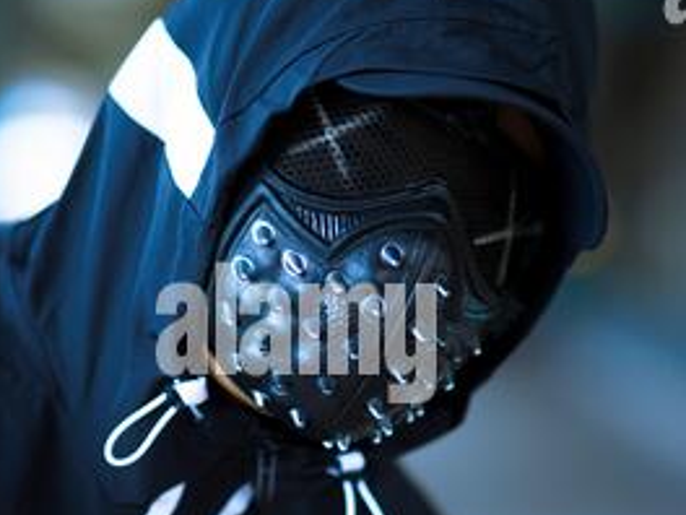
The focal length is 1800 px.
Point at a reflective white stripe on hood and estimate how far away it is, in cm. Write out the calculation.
Location: (167, 102)
Opposite edges: (141, 37), (196, 185)
Size in the image = √((196 − 141)² + (185 − 37)²) = 158 px
True size ≈ 9.5 cm
Depth = focal length × true size / size in the image = 1800 × 9.5 / 158 = 108.2 cm
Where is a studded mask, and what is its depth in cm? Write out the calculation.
Location: (375, 256)
Opposite edges: (266, 412), (484, 105)
Size in the image = √((484 − 266)² + (412 − 105)²) = 377 px
True size ≈ 22.0 cm
Depth = focal length × true size / size in the image = 1800 × 22.0 / 377 = 105.0 cm
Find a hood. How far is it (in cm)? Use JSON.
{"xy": [250, 58], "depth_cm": 101.3}
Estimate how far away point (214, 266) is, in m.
1.057
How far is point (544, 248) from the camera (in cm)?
116.1
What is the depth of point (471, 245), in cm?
106.9
